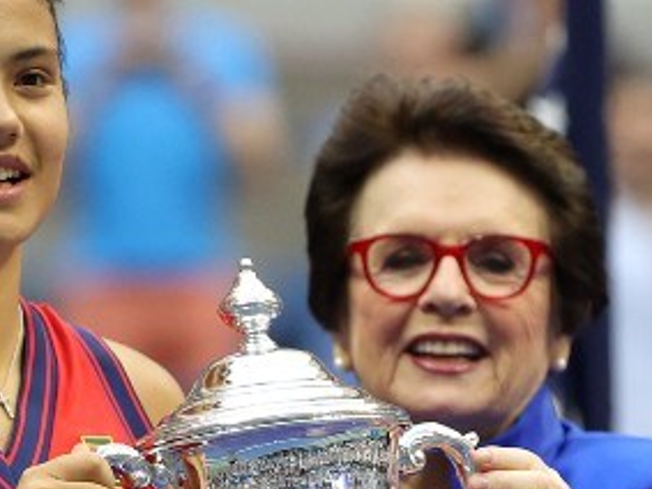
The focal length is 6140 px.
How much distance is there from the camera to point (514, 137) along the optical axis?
7076 millimetres

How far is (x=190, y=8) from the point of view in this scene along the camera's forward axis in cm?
1684

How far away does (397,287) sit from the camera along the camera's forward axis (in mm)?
6933

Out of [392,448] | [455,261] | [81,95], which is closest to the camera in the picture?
[392,448]

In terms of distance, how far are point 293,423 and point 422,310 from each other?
1292mm

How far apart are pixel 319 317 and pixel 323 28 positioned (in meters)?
10.7

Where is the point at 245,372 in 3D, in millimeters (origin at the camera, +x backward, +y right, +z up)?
(-5711, -75, -119)

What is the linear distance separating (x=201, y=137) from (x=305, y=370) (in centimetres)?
946

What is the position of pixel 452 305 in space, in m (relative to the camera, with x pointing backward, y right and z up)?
(-6.83, 0.14, -0.07)

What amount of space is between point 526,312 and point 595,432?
68 cm

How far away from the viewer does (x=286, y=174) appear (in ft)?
53.9

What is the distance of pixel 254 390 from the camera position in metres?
5.66

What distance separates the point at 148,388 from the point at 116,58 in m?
8.81

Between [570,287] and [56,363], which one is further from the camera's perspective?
[570,287]

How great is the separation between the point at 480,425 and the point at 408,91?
0.48 meters

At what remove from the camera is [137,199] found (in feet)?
49.3

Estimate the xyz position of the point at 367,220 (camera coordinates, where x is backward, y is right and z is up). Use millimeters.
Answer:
(-7079, 48, 28)

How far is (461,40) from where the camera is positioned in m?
15.3

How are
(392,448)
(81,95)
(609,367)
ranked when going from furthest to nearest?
(81,95) > (609,367) > (392,448)

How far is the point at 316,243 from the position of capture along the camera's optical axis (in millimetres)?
7245

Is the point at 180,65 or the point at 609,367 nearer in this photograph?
the point at 609,367

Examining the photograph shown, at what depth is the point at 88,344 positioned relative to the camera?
6.14 meters

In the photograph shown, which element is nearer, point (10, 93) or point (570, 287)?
point (10, 93)
